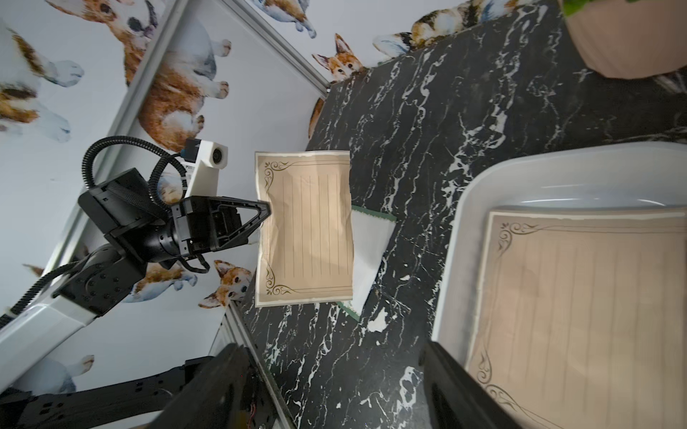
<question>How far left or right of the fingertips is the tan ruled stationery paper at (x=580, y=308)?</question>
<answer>right by 8 inches</answer>
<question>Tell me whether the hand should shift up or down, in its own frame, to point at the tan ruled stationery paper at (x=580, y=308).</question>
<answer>down</answer>
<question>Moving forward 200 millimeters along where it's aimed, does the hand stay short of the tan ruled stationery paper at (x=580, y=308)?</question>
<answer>no</answer>
